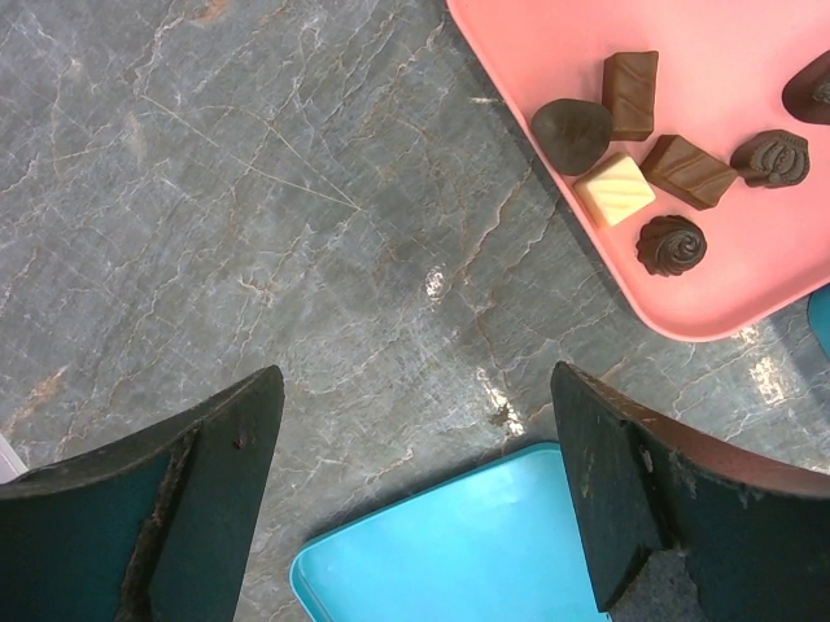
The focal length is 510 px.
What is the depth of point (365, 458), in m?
0.287
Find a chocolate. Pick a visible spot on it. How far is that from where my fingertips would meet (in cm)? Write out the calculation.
Where the fingertips would meet: pixel (416, 376), depth ≈ 14.9 cm
Chocolate: pixel (572, 128), depth ≈ 21.5 cm
Forward = object depth − fingertip depth = 21.5 − 14.9 = 6.6 cm
Right of the fingertips ≈ 6.5 cm
Down from the fingertips ≈ -9.7 cm
Total distance = √(forward² + right² + down²) = √(6.6² + 6.5² + (-9.7)²) = 13.4 cm
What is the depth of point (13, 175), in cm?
27.8
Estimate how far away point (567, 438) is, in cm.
13.3
